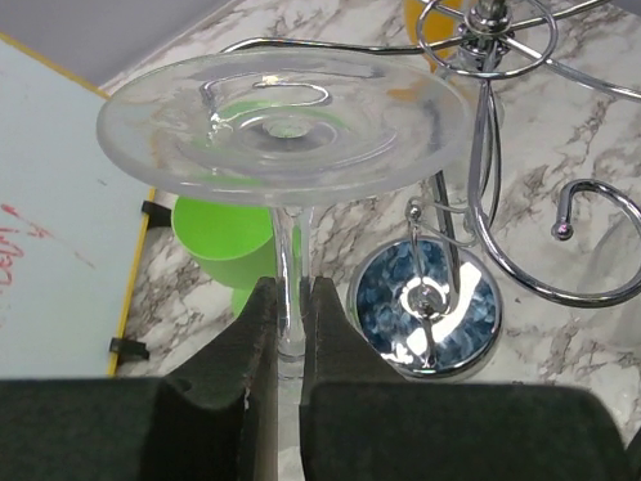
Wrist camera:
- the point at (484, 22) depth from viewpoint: 19.9 cm
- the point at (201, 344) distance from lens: 48.6 cm
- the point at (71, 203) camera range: 47.5 cm
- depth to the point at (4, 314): 40.5 cm
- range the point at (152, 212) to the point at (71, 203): 8.2 cm
